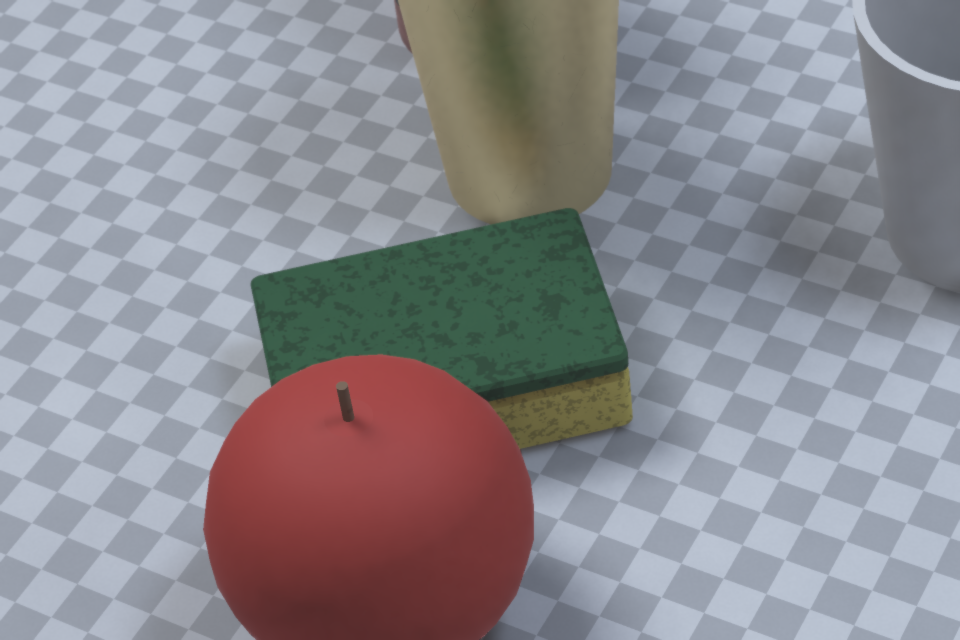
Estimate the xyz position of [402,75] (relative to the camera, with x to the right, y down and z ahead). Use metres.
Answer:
(-0.023, -0.071, 0.676)

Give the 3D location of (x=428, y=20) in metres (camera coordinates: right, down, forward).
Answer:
(-0.013, -0.074, 0.576)

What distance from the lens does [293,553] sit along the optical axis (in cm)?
48.5

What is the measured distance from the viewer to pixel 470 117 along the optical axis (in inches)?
23.48

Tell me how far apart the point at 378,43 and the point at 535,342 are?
16.0 centimetres

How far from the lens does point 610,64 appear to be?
60.0cm

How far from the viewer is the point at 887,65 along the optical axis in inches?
21.43

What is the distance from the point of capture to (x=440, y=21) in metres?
0.572

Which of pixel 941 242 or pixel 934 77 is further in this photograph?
pixel 941 242

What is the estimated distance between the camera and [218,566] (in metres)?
0.503

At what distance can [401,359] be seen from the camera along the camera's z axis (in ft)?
1.691

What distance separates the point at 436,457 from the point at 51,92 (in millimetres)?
249

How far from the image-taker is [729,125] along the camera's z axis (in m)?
0.647

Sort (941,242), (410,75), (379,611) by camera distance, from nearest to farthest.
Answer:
(379,611), (941,242), (410,75)

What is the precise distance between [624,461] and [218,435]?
0.103 metres

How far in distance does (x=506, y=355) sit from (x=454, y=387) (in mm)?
51

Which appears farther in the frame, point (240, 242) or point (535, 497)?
point (240, 242)
